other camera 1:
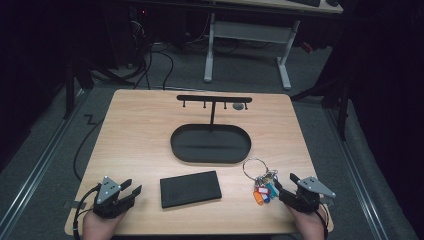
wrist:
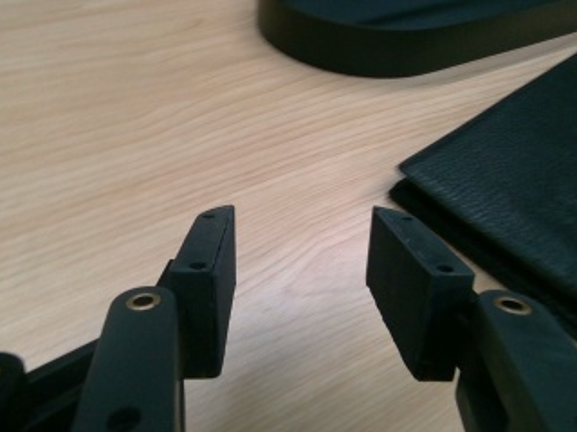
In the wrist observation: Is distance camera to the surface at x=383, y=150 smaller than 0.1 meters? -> no
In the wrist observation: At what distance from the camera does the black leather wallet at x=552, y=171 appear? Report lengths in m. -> 0.176 meters
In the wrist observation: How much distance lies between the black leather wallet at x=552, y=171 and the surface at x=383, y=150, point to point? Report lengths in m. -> 0.072 meters
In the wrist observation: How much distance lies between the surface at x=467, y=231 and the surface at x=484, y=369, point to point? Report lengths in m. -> 0.101 meters
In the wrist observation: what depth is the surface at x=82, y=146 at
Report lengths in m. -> 0.181 meters
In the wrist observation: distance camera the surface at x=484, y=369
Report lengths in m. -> 0.067 meters
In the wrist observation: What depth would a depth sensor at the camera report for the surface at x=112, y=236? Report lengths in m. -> 0.150 meters
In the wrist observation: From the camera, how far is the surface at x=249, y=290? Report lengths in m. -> 0.141 meters
